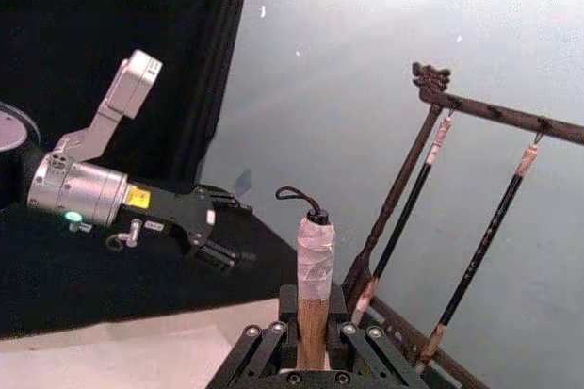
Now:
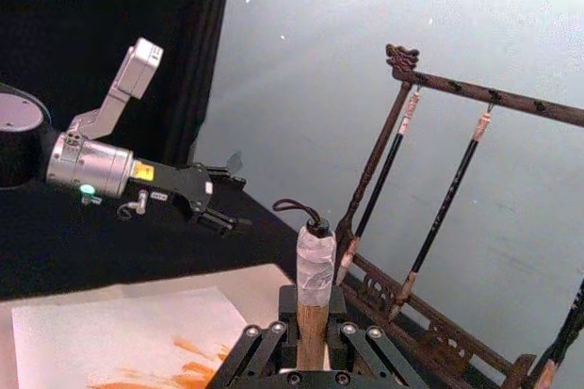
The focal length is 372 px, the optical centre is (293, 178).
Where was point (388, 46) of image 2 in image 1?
[415, 65]
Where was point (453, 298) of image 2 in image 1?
[483, 349]
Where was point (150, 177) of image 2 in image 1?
[145, 204]
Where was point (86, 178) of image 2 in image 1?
[72, 204]
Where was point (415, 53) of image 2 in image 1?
[447, 73]
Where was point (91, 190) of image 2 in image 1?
[78, 218]
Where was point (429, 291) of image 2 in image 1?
[455, 338]
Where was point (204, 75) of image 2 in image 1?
[216, 90]
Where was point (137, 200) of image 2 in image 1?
[129, 230]
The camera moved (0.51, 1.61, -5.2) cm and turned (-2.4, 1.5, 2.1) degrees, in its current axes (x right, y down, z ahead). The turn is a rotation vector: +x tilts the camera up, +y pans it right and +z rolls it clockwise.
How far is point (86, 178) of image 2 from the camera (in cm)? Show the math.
Match in image 1: (72, 204)
Lens distortion: small
Without the rotation = (72, 204) rotated by (2.4, -1.5, -2.1) degrees = (60, 197)
Parallax in x = 60 - 86 = -26 px
Pixels from centre = 60 - 293 = -233 px
Depth = (focal length * move right - pixels from centre * move ahead) / parallax = (372 * 0.51 - (-233) * (-5.2)) / (-26) = (189.72 - 1211.6) / (-26) = -1021.88 / (-26) = 39.3 cm
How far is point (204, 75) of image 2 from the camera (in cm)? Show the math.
Match in image 1: (216, 90)
Lens distortion: small
Without the rotation = (216, 90) rotated by (2.4, -1.5, -2.1) degrees = (201, 76)
Parallax in x = 201 - 204 = -3 px, too small to triangulate
Estimated depth: about 104.6 cm
